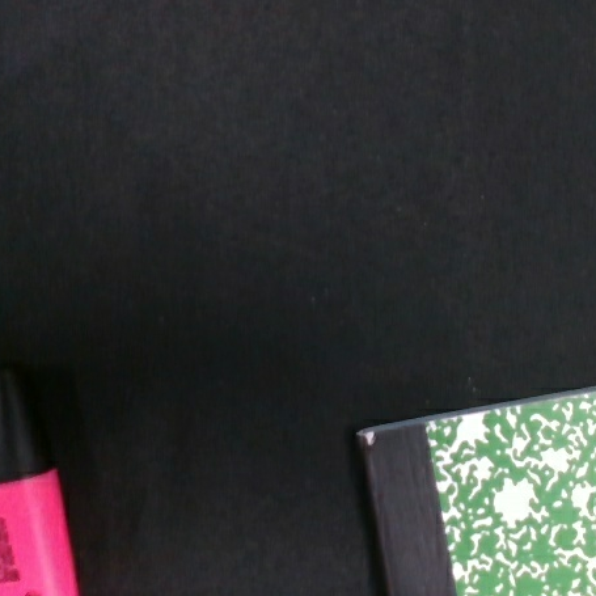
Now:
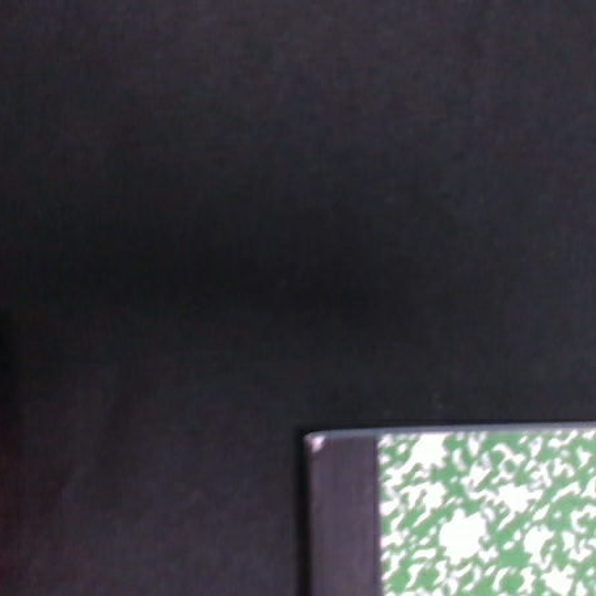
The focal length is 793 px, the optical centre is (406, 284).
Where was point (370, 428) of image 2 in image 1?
[414, 418]
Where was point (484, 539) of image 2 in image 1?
[534, 501]
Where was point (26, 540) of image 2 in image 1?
[115, 570]
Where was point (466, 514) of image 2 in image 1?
[515, 481]
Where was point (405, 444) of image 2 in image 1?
[449, 427]
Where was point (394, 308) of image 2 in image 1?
[419, 306]
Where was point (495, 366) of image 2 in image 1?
[519, 345]
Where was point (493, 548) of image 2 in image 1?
[543, 508]
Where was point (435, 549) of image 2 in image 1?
[491, 517]
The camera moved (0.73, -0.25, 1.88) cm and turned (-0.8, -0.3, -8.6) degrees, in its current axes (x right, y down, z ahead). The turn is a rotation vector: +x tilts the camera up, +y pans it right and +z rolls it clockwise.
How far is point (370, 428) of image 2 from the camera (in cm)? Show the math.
In image 1: (414, 418)
Lens distortion: small
With the camera's turn undone = (414, 418) rotated by (0.8, 0.3, 8.6) degrees = (399, 407)
Disparity in x = 399 − 370 = 29 px
Pixels from centre = 399 − 406 = -7 px
Depth = (focal length × move right − pixels from centre × move ahead) / disparity = (793 × 0.73 − (-7) × 1.88) / 29 = (578.89 − (-13.16)) / 29 = 592.05 / 29 = 20.4 cm
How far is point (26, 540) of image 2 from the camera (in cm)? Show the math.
In image 1: (115, 570)
Lens distortion: small
With the camera's turn undone = (115, 570) rotated by (0.8, 0.3, 8.6) degrees = (83, 511)
Disparity in x = 83 − 26 = 57 px
Pixels from centre = 83 − 406 = -323 px
Depth = (focal length × move right − pixels from centre × move ahead) / disparity = (793 × 0.73 − (-323) × 1.88) / 57 = (578.89 − (-607.24)) / 57 = 1186.13 / 57 = 20.8 cm
